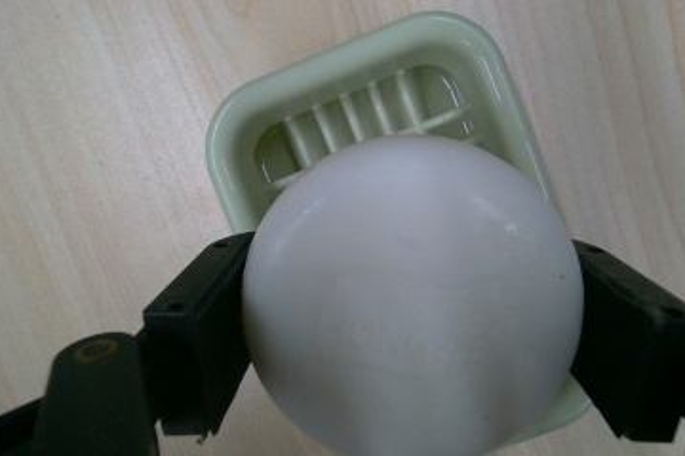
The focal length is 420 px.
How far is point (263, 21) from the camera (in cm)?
13.8
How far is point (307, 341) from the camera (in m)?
0.071
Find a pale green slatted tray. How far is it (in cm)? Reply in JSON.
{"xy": [244, 143], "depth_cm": 11.1}
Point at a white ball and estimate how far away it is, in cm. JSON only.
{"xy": [410, 297], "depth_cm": 6.8}
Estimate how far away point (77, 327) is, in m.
0.150
